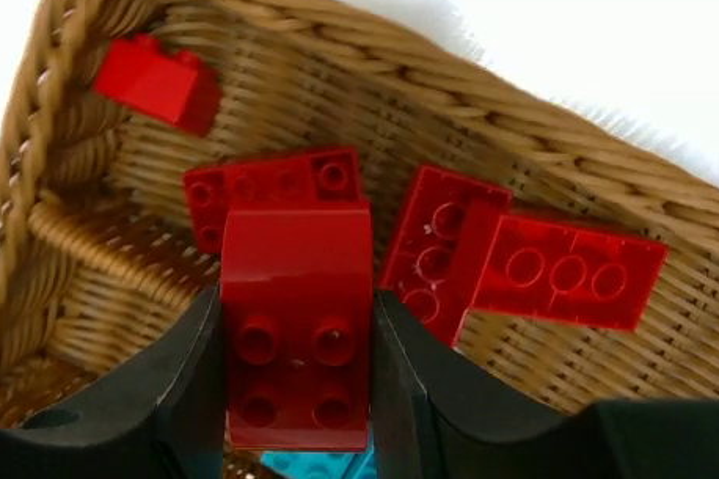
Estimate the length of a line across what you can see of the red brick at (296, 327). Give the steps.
True span ≈ 5.5 cm
Opposite edges: (296, 208), (296, 449)
Span in pixels = 449 - 208 = 241 px
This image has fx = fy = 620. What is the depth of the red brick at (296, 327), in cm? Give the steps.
Depth = focal length · true span / span in pixels = 620 · 5.5 / 241 = 14.1 cm
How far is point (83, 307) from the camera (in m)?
0.27
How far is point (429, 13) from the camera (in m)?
0.22
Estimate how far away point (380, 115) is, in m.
0.22
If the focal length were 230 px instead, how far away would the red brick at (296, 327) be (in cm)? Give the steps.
Depth = focal length · true span / span in pixels = 230 · 5.5 / 241 = 5.2 cm
